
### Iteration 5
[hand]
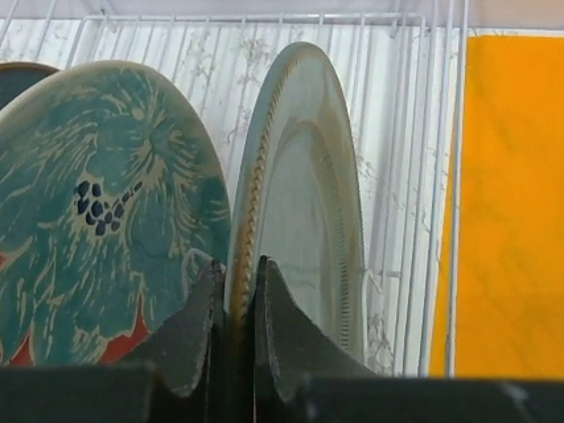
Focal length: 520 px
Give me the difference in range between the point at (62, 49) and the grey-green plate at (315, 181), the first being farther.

8.7 inches.


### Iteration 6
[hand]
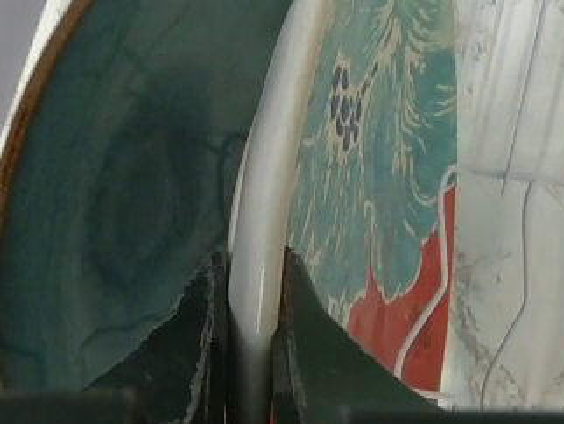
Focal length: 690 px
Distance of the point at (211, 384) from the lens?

Around 3.2 inches.

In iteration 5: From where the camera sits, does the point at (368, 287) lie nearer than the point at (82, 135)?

no

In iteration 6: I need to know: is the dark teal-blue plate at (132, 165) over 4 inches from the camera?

yes

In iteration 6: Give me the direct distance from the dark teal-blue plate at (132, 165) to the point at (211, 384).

It's about 4.5 inches.

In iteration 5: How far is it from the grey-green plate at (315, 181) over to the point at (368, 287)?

~5.5 inches

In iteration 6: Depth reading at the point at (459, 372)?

That's 12.3 inches.

